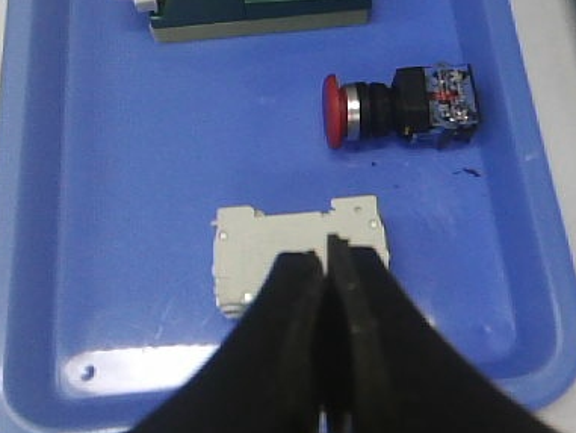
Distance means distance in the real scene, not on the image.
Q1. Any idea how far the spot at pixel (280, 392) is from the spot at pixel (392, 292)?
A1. It comes to 2.9 cm.

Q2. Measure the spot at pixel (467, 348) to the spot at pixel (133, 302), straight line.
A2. Close to 15.8 cm.

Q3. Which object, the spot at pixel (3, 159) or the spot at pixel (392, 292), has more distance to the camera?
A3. The spot at pixel (3, 159), by depth.

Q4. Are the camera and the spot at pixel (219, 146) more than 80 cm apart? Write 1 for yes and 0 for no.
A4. 0

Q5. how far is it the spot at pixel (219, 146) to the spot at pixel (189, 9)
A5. I'd say 7.2 cm.

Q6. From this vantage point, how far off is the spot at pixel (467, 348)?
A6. Looks like 35.2 cm.

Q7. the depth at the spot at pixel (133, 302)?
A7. Looks like 36.3 cm.

